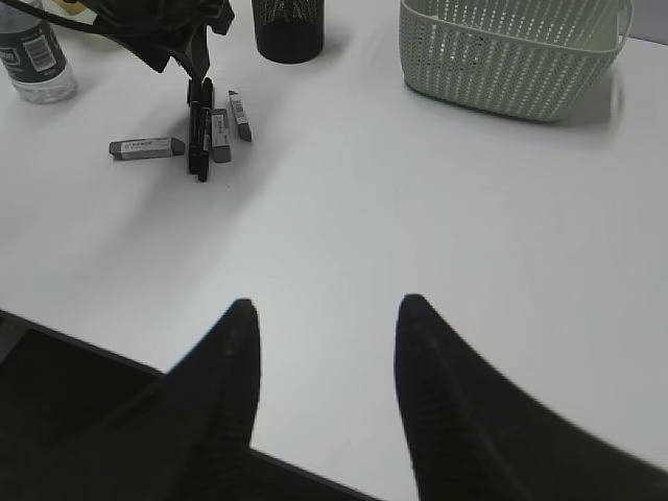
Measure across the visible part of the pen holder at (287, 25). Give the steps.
True span ≈ 7.3 cm
Edge pixels: (255, 32), (324, 32)
Span in pixels = 324 − 255 = 69 px
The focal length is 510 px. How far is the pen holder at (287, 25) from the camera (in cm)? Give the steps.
Depth = focal length × true span / span in pixels = 510 × 7.3 / 69 = 54.0 cm
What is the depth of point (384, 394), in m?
0.33
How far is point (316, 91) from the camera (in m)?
0.53
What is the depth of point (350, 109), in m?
0.51
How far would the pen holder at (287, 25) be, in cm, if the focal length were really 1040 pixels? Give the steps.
Depth = focal length × true span / span in pixels = 1040 × 7.3 / 69 = 110.0 cm
